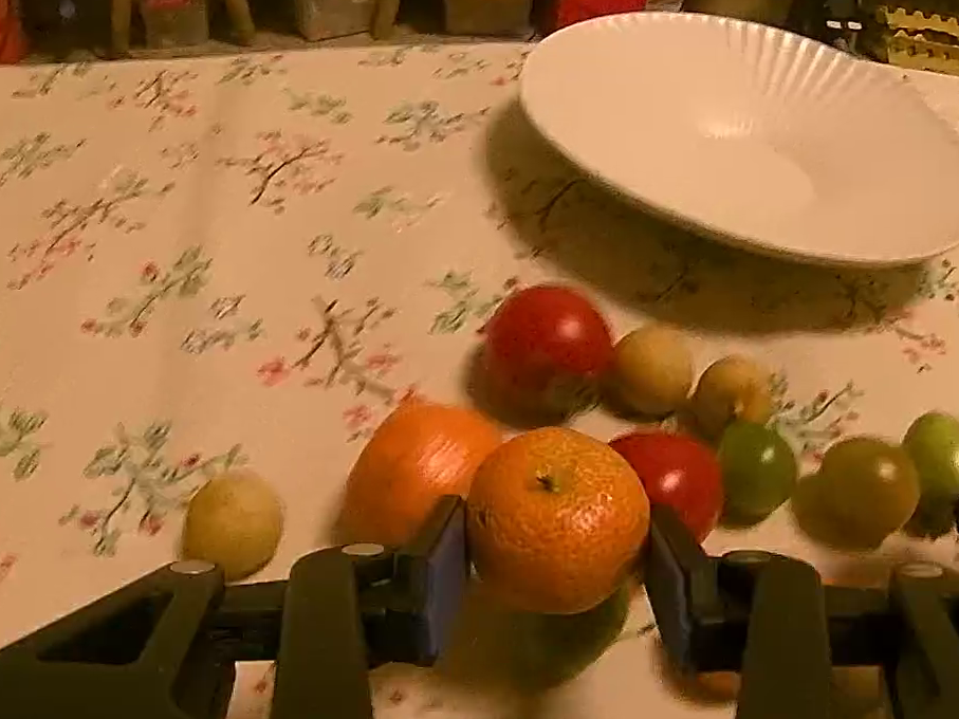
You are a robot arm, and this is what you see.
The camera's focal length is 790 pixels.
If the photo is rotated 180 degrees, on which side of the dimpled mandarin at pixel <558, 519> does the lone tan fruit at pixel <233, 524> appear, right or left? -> Right
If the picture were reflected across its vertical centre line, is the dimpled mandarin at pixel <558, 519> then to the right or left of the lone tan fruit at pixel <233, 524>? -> Left
